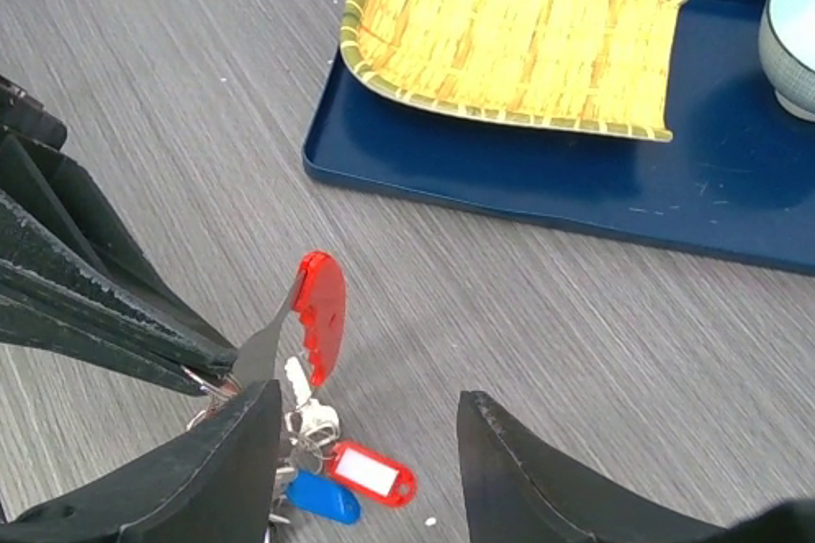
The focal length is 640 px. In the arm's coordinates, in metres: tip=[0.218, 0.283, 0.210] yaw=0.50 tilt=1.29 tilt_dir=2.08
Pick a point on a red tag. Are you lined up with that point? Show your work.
Red tag: pixel (318, 306)
Where the gripper would land if lowered vertically: (375, 515)
Error right in the picture ≈ -0.019 m
Error up in the picture ≈ 0.051 m
Picture right, in the arm's axes = (cos(yaw), sin(yaw)) = (cos(0.50), sin(0.50)) = (0.878, 0.479)
Picture up, in the arm's axes = (-sin(yaw), cos(yaw)) = (-0.479, 0.878)
Move = error right * picture right + error up * picture up = -0.019 * (0.878, 0.479) + 0.051 * (-0.479, 0.878) = (-0.041, 0.036) m
New position = tip + move = (0.218, 0.283) + (-0.041, 0.036) = (0.177, 0.319) m
Length of the move = sqrt((-0.041)^2 + 0.036^2) = 0.055 m
Lined up (within 0.02 m)? 0.055 >= 0.02, so no
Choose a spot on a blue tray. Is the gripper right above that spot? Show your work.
Blue tray: pixel (761, 187)
Where the gripper would land if lowered vertically: (375, 515)
Error right in the picture ≈ 0.236 m
Error up in the picture ≈ 0.195 m
Picture right, in the arm's axes = (cos(yaw), sin(yaw)) = (cos(0.50), sin(0.50)) = (0.878, 0.479)
Picture up, in the arm's axes = (-sin(yaw), cos(yaw)) = (-0.479, 0.878)
Move = error right * picture right + error up * picture up = 0.236 * (0.878, 0.479) + 0.195 * (-0.479, 0.878) = (0.114, 0.284) m
New position = tip + move = (0.218, 0.283) + (0.114, 0.284) = (0.332, 0.567) m
Length of the move = sqrt(0.114^2 + 0.284^2) = 0.306 m
Lined up (within 0.02 m)? 0.306 >= 0.02, so no
